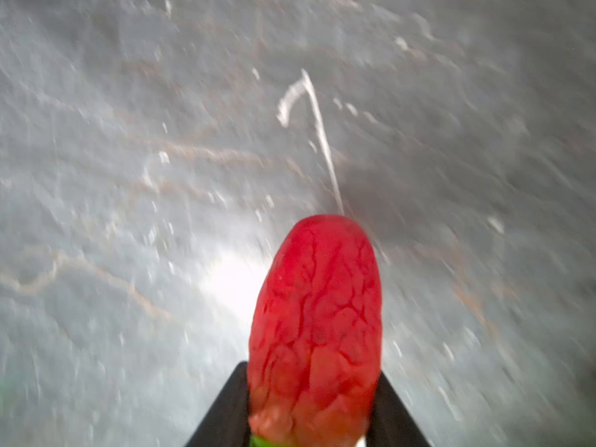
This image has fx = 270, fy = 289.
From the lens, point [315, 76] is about 5.1 in away.
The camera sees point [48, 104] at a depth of 6.1 in.
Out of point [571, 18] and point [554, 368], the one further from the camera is point [554, 368].
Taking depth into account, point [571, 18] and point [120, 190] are 9.1 in apart.
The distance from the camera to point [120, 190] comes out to 6.2 in.
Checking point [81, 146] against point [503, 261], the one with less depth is point [503, 261].
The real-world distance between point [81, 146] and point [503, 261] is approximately 9.2 in.
